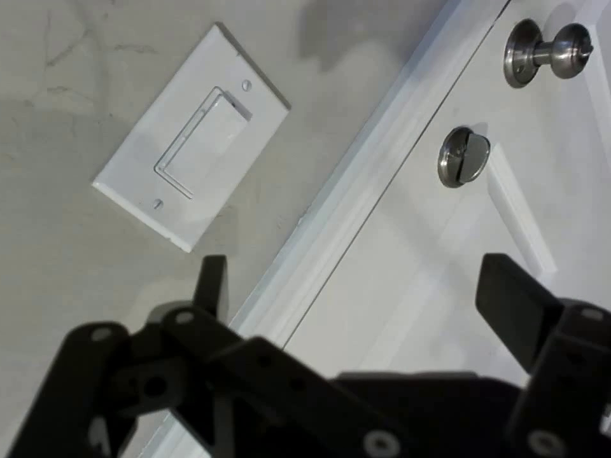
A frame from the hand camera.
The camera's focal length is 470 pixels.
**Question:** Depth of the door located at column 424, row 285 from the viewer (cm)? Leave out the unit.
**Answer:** 51.4

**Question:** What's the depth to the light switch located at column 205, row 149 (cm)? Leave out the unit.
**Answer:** 29.3

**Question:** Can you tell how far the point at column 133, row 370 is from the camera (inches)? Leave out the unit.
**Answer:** 4.2

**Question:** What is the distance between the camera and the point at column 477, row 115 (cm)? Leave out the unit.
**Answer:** 49.7

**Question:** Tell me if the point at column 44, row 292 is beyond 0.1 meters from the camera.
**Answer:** yes

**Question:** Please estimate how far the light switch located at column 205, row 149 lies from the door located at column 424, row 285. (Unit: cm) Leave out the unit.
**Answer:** 31.3

